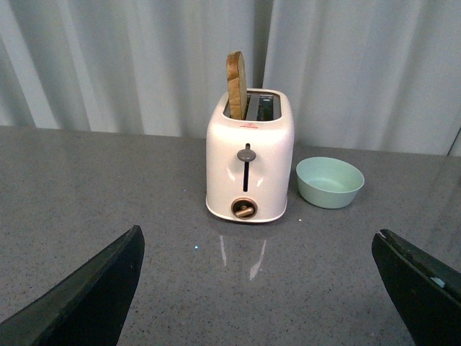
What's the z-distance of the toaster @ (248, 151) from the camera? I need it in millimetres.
365 mm
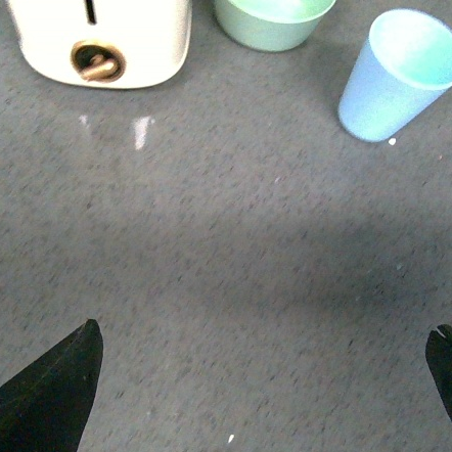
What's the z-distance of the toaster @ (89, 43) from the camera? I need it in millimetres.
273 mm
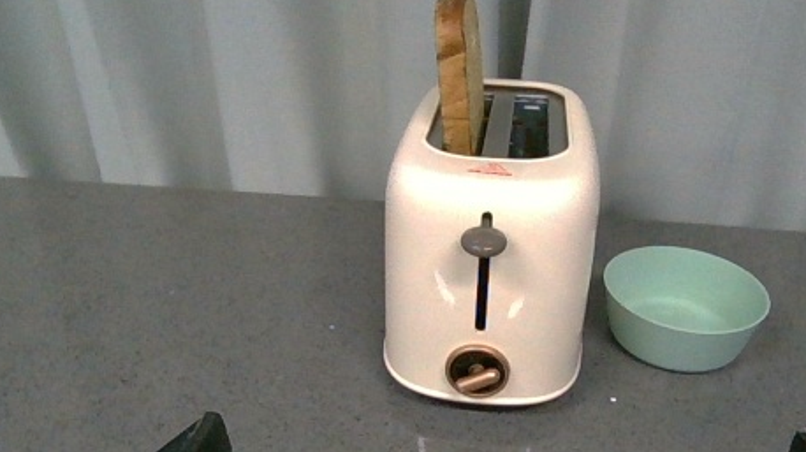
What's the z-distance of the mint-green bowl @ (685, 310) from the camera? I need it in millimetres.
571 mm
